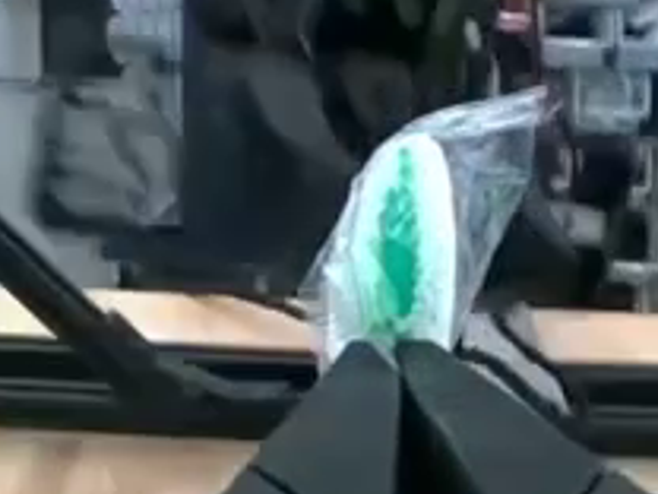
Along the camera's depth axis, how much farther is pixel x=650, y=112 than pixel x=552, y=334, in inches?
56.7
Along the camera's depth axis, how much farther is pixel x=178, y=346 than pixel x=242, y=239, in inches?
13.4
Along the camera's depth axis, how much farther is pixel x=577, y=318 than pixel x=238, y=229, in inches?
16.9
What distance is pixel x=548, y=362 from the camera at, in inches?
23.0
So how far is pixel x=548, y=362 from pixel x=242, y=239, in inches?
13.9
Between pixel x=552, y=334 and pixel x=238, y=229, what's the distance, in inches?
17.3
